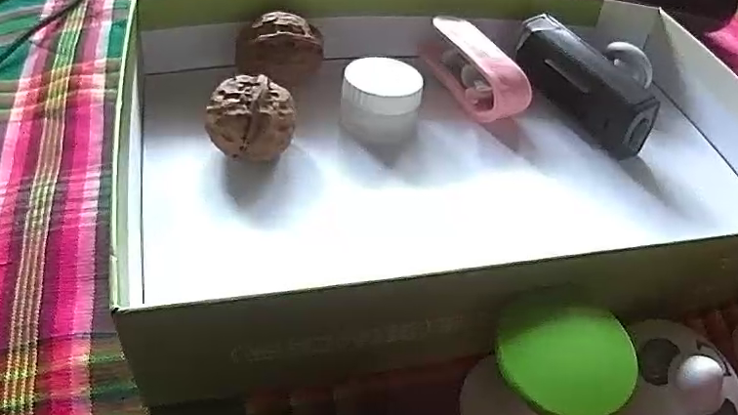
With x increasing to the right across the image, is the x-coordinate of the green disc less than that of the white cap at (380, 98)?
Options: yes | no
no
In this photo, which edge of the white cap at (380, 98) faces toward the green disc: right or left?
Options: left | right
right
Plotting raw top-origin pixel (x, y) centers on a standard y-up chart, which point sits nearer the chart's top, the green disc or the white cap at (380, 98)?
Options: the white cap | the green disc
the green disc
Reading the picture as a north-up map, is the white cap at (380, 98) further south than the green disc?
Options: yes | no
no
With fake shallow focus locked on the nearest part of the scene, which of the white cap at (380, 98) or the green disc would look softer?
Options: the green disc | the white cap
the white cap
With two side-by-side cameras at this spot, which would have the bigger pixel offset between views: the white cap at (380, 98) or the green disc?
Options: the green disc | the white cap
the green disc
